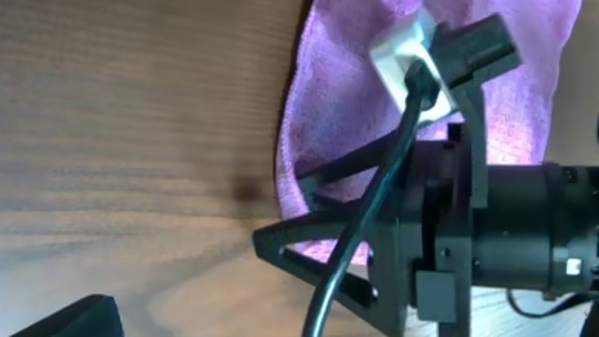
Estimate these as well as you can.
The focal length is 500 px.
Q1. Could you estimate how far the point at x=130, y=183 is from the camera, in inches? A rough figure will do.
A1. 9 in

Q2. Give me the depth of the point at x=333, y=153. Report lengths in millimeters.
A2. 303 mm

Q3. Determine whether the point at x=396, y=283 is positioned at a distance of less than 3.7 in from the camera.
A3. No

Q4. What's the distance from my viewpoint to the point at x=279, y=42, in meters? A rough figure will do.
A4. 0.27 m

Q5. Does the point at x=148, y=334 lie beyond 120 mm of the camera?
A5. Yes

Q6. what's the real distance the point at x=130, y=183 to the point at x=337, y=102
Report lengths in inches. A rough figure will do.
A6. 5 in

